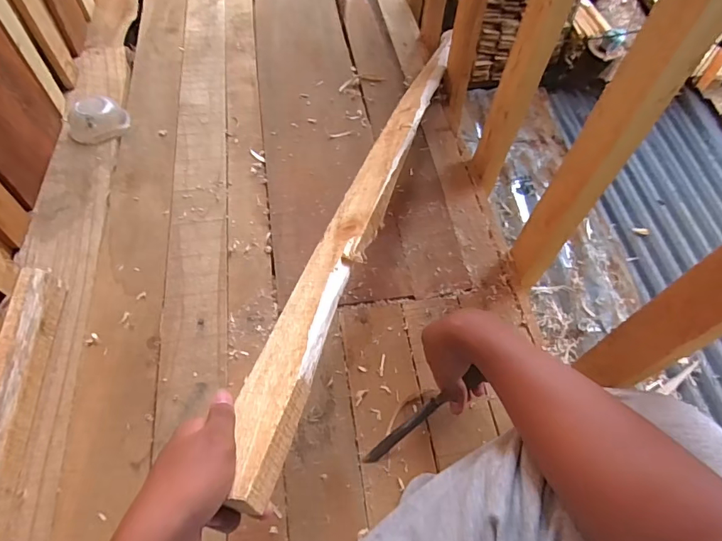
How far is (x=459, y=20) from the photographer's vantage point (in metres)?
0.798

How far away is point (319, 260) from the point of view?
1.638 feet

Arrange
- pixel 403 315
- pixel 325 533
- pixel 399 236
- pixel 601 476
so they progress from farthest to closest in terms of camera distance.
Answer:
pixel 399 236
pixel 403 315
pixel 325 533
pixel 601 476

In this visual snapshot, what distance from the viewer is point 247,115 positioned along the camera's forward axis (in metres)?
0.839

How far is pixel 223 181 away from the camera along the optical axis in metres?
0.752

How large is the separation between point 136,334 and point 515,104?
62.2 cm

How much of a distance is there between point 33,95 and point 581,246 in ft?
4.161

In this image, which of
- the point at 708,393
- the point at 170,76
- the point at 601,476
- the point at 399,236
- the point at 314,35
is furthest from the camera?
the point at 708,393

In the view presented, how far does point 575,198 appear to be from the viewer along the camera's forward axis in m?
0.548

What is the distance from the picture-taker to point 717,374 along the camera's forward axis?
4.007 feet

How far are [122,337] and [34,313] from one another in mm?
103

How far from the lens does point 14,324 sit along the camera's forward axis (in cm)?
54.1

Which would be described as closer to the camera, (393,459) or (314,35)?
(393,459)

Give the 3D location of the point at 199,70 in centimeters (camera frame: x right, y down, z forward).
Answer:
(-32.2, -39.8, 90.6)

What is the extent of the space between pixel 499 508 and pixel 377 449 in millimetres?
208

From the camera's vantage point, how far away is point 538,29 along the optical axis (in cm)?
60.0

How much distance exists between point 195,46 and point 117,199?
0.428 meters

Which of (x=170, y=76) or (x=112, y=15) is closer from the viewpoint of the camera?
(x=170, y=76)

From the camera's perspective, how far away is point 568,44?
1482mm

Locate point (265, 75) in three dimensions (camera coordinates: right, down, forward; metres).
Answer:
(-0.190, -0.389, 0.909)

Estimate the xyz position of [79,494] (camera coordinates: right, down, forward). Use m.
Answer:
(-0.309, 0.246, 0.499)

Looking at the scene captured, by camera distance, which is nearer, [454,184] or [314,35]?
[454,184]

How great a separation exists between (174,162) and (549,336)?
3.193 feet
